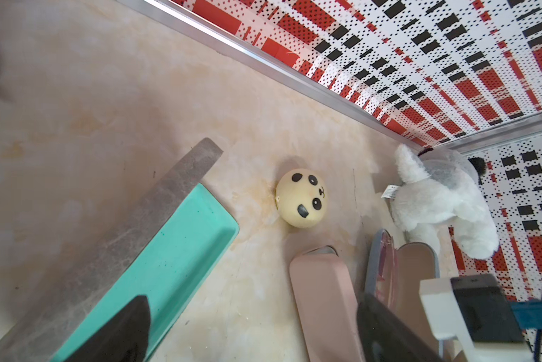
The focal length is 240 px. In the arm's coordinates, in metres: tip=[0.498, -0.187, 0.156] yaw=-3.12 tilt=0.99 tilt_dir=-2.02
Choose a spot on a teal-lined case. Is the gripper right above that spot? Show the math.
Teal-lined case: at (166, 256)
Where the gripper would land: (160, 288)
Gap right in the picture ≈ 0.002 m
Gap up in the picture ≈ 0.024 m
Picture right, in the arm's axes = (cos(yaw), sin(yaw)) = (cos(-3.12), sin(-3.12)) = (-1.000, -0.022)
Picture up, in the arm's axes = (-sin(yaw), cos(yaw)) = (0.022, -1.000)
Move = gap right × picture right + gap up × picture up = 0.002 × (-1.000, -0.022) + 0.024 × (0.022, -1.000) = (-0.001, -0.024) m
New position = tip + move = (0.498, -0.187) + (-0.001, -0.024) = (0.497, -0.211) m
Length of the move = √((-0.001)² + (-0.024)²) = 0.024 m
Lined up (within 0.02 m)? 0.024 ≥ 0.02, so no
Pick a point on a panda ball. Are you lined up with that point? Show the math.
Panda ball: at (302, 198)
Where the gripper would land: (160, 288)
Gap right in the picture ≈ 0.135 m
Gap up in the picture ≈ 0.084 m
Picture right, in the arm's axes = (cos(yaw), sin(yaw)) = (cos(-3.12), sin(-3.12)) = (-1.000, -0.022)
Picture up, in the arm's axes = (-sin(yaw), cos(yaw)) = (0.022, -1.000)
Move = gap right × picture right + gap up × picture up = 0.135 × (-1.000, -0.022) + 0.084 × (0.022, -1.000) = (-0.133, -0.087) m
New position = tip + move = (0.498, -0.187) + (-0.133, -0.087) = (0.365, -0.274) m
Length of the move = √((-0.133)² + (-0.087)²) = 0.159 m
Lined up (within 0.02 m)? 0.159 ≥ 0.02, so no
